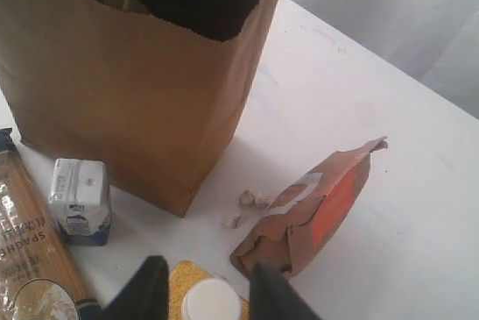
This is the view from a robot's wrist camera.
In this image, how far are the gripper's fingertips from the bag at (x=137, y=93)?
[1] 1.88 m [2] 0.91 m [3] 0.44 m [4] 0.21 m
4
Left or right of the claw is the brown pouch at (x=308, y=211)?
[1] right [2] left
1
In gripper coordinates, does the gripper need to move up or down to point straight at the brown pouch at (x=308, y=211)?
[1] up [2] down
2
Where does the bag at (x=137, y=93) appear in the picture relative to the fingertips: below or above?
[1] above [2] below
1
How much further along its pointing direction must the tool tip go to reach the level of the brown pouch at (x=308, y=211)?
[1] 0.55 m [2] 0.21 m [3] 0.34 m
2
